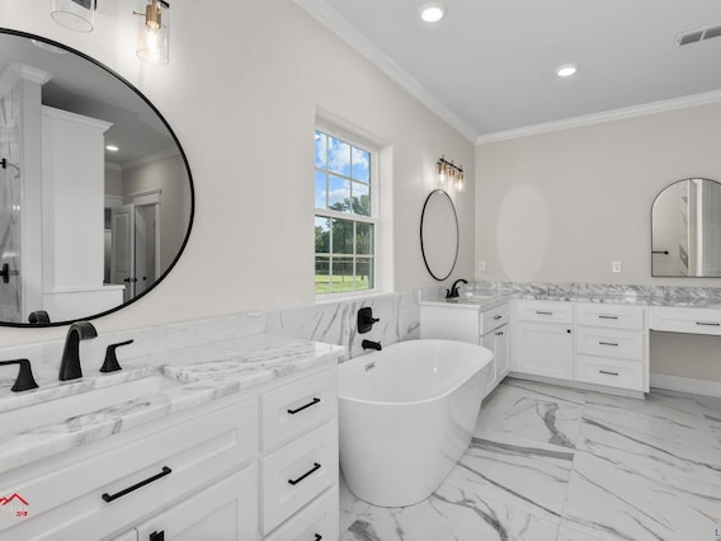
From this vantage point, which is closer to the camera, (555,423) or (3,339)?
(3,339)

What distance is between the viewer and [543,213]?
13.9 feet

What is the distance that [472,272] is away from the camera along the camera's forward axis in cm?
456

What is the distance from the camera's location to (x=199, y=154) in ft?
5.59

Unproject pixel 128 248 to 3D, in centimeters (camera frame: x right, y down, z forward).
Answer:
(-86, -8, 147)

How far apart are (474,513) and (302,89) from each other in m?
2.42

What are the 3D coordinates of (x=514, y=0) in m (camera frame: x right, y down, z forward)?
(0.90, -1.56, 2.24)

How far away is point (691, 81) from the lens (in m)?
3.22

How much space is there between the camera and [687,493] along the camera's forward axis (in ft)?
6.63

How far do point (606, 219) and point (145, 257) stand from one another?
415cm

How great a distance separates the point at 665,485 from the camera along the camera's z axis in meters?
2.09

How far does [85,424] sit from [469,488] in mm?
1908

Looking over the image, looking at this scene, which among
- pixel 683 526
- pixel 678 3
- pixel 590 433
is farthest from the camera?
pixel 590 433

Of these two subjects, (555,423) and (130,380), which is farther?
(555,423)

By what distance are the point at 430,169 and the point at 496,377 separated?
198cm

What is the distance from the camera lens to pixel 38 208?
123 cm

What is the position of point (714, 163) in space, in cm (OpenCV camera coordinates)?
(320, -97, 346)

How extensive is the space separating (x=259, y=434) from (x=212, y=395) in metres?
0.25

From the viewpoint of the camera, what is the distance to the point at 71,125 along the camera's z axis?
1.32 metres

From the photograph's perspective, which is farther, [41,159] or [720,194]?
[720,194]

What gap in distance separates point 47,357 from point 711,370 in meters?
4.76

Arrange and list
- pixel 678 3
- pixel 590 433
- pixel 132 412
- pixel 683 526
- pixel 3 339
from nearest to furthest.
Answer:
pixel 132 412 < pixel 3 339 < pixel 683 526 < pixel 678 3 < pixel 590 433

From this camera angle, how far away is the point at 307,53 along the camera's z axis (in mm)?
2253
